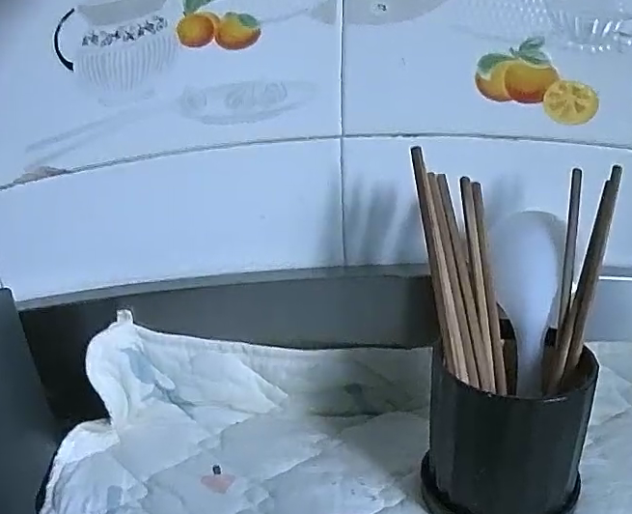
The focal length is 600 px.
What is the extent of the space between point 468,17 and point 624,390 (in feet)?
1.110

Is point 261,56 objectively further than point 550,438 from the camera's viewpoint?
Yes

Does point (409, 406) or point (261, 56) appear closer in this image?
point (261, 56)

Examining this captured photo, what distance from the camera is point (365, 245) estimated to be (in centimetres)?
49.2

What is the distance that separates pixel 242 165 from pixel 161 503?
0.860 ft

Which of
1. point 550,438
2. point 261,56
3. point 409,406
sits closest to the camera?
point 550,438

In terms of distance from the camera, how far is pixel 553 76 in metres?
0.432

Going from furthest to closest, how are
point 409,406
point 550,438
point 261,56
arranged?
point 409,406 > point 261,56 > point 550,438

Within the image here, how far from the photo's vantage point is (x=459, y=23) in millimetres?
427

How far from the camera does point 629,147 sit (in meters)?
0.444

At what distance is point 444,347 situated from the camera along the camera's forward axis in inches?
14.53

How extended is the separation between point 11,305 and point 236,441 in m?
0.217

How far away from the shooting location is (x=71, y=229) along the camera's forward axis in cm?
50.0

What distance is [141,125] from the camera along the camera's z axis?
1.538 feet

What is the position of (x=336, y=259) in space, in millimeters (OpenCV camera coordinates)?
(17, 2, 498)

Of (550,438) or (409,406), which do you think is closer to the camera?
(550,438)

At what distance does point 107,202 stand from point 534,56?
357mm

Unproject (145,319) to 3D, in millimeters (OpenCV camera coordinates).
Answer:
(-146, 45, 494)

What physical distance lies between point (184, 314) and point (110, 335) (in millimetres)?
65

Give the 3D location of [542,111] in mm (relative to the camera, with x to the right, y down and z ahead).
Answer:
(169, -123, 442)

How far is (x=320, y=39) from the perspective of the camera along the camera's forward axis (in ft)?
1.439

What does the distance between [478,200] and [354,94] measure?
126 mm

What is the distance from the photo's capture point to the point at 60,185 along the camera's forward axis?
48.8cm
